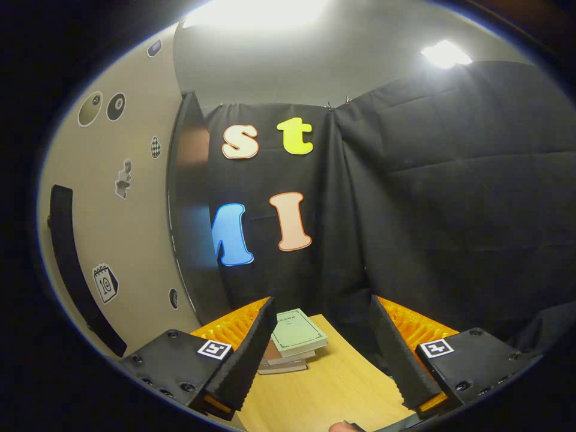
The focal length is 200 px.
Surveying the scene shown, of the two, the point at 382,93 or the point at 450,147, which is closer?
the point at 450,147

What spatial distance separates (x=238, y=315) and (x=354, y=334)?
101.7 centimetres

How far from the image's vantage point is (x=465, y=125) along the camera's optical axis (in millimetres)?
355

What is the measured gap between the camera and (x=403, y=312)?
94 millimetres

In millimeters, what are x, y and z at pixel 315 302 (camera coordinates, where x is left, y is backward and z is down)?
(-127, -876, 499)

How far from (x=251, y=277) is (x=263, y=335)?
74.8 centimetres

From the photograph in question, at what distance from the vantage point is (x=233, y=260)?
0.784 metres

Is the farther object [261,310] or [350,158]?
[350,158]

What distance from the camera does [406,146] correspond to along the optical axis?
0.571 meters

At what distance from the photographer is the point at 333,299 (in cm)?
87.7

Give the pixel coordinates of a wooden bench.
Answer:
[321,390]

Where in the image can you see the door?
[123, 240]

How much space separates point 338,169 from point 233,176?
0.495m

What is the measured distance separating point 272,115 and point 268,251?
79.2 cm

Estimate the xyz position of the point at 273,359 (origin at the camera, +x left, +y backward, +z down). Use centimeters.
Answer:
(7.0, -42.1, 48.6)

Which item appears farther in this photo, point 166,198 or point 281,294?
point 281,294

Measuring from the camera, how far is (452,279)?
451mm

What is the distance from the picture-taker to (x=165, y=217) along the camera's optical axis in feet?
1.045

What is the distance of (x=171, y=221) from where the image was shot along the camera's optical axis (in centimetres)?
33.3
